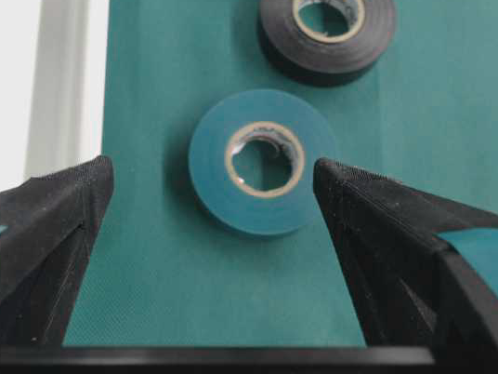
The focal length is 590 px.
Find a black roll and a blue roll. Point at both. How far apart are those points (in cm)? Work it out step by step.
Black roll: pixel (315, 58), depth ≈ 29.5 cm
Blue roll: pixel (274, 117), depth ≈ 28.5 cm
Gap in the image plane ≈ 3.7 cm
Depth gap = 29.5 − 28.5 = 1.0 cm
Distance = √(gap in the image plane² + depth gap²) = √(3.7² + 1.0²) = 3.8 cm
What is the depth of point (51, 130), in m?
0.29
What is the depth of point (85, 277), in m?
0.27
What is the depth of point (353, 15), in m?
0.31
